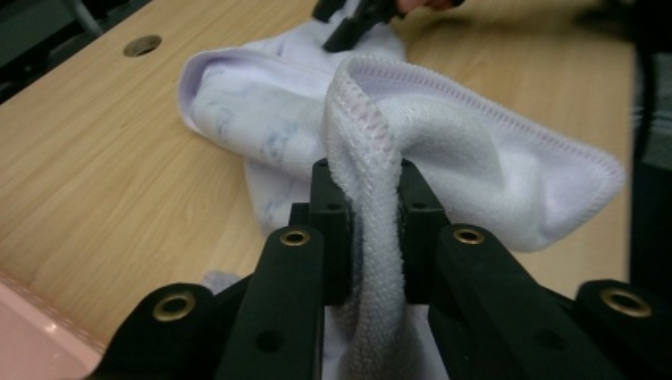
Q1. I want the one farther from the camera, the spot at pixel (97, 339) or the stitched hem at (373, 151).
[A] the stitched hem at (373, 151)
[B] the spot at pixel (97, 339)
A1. [B]

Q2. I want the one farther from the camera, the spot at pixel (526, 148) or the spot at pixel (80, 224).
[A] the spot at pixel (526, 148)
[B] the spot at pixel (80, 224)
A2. [B]

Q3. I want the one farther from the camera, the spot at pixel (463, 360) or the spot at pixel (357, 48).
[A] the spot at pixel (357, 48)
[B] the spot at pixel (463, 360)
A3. [A]

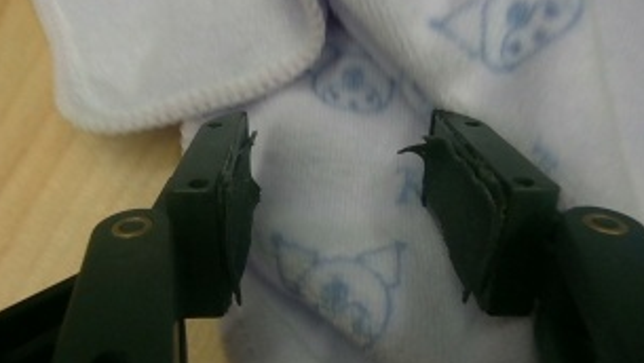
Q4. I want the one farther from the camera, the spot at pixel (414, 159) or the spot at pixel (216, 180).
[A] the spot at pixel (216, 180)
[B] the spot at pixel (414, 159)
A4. [B]

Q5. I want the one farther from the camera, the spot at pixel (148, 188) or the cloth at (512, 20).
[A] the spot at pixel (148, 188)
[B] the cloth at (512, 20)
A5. [A]

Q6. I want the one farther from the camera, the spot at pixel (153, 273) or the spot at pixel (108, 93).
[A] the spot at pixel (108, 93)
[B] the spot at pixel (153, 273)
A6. [A]

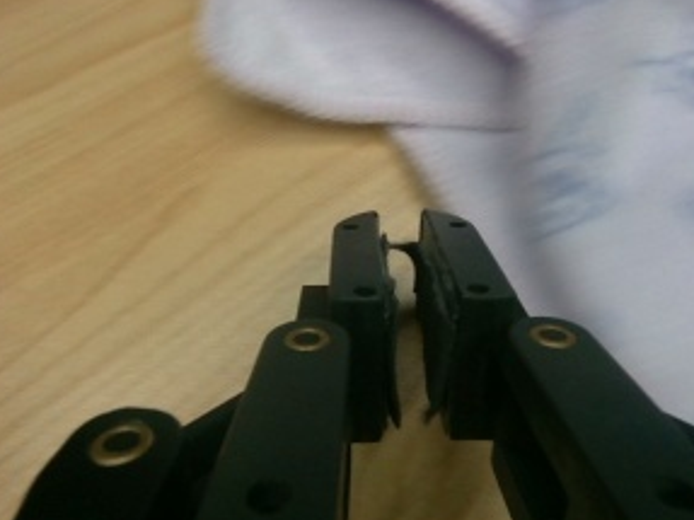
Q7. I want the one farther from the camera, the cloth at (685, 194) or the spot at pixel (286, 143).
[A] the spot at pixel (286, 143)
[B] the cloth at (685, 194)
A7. [A]

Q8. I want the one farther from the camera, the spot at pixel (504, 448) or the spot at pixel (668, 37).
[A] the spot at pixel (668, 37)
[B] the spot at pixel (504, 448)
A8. [A]

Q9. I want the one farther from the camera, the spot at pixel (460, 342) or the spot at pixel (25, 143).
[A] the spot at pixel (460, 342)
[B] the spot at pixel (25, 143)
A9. [B]

